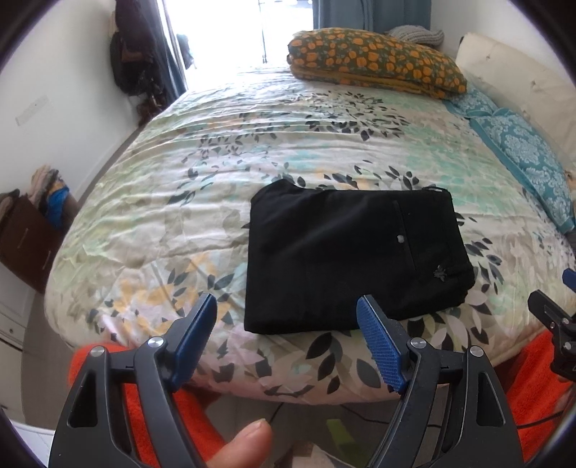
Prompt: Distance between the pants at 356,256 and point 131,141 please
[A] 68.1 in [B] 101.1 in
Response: B

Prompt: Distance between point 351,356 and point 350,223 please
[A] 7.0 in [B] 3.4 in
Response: A

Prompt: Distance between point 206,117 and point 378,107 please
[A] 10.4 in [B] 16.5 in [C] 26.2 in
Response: C

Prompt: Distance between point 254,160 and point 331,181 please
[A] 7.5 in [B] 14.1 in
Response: A

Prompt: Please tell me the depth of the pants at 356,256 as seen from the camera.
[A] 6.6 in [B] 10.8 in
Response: B

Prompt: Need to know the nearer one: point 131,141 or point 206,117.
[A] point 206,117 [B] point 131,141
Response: A

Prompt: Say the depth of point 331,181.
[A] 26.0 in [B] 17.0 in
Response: B

